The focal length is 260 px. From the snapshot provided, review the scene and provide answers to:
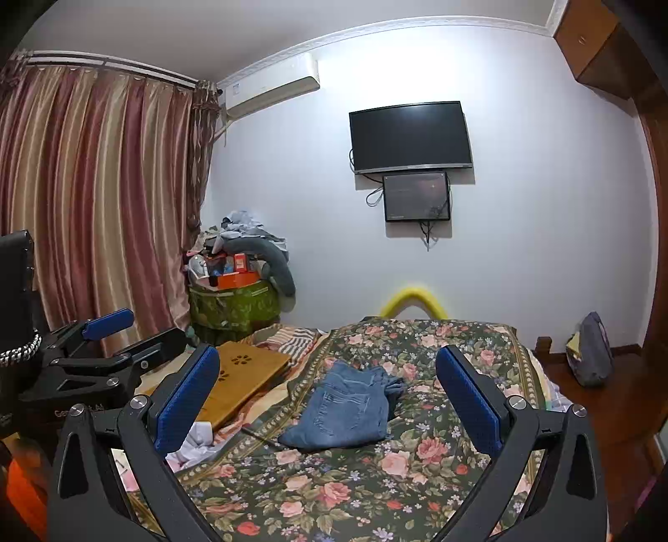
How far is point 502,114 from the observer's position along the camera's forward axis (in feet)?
3.570

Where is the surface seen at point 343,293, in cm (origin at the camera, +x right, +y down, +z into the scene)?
(11.6, 11.7, 177.9)

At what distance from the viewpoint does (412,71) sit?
124.2 centimetres

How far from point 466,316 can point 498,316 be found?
0.728 ft

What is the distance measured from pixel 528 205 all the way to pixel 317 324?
1687mm

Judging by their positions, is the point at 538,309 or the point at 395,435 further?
the point at 538,309

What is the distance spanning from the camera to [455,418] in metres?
0.432

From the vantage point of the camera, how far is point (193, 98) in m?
1.663

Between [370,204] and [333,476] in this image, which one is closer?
[333,476]

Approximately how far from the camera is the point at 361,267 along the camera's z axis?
5.549 ft

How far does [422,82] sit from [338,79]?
0.591 meters

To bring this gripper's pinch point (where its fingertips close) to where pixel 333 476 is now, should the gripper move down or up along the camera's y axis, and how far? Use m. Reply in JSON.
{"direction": "down", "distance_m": 0.288}

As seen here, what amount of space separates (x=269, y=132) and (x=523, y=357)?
6.799 ft

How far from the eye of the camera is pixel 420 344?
81.6 cm

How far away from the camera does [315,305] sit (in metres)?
1.890

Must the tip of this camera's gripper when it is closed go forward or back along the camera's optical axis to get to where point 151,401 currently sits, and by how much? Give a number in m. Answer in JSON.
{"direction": "back", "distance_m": 0.063}

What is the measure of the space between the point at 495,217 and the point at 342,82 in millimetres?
1363

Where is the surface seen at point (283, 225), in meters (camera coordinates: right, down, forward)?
(-0.318, -0.376, 1.866)

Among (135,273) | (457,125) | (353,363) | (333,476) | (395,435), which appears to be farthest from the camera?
(135,273)

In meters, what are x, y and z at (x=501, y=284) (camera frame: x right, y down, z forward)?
(1.076, 0.051, 1.333)

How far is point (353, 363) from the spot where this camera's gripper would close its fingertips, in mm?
723

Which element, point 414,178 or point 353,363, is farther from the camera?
point 414,178

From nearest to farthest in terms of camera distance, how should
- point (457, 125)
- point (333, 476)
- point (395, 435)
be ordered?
point (333, 476) < point (395, 435) < point (457, 125)

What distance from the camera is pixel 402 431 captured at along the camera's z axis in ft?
1.406

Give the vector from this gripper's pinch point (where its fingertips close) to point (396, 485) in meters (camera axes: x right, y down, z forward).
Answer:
(0.111, 0.301, 0.174)

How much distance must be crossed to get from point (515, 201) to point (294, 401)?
155.3 centimetres

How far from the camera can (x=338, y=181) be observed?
1.635 metres
